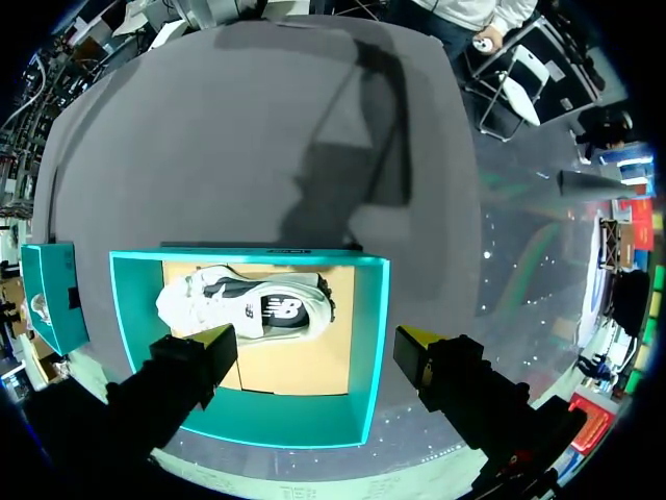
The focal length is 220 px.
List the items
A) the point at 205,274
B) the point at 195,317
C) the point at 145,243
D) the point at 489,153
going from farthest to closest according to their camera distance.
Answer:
the point at 489,153 > the point at 145,243 > the point at 205,274 > the point at 195,317

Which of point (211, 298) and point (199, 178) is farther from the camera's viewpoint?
point (199, 178)

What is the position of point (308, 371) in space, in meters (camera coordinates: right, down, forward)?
(-0.031, 0.225, 0.361)

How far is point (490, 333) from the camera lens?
1.191 m

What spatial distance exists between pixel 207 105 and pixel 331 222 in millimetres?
350

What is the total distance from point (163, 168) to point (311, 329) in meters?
0.404

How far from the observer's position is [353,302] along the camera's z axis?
364 mm

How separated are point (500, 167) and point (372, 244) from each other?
1605 mm

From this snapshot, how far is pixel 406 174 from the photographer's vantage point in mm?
366

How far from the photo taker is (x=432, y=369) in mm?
72

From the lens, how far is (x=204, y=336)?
0.079m

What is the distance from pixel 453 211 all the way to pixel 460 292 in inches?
6.47

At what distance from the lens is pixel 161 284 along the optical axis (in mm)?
329

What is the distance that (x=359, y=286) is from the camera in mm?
329

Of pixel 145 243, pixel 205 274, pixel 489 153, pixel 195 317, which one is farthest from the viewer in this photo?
pixel 489 153

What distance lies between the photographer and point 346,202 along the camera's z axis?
360 mm

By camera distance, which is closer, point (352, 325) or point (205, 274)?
point (205, 274)

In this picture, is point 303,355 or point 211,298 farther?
point 303,355

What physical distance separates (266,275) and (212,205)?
0.154 meters

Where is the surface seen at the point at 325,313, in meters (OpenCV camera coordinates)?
(0.000, 0.079, 0.266)

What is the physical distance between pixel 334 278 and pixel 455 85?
55.4cm

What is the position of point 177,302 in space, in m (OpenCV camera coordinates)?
(-0.216, 0.078, 0.263)

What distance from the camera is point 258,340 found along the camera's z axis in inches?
10.41
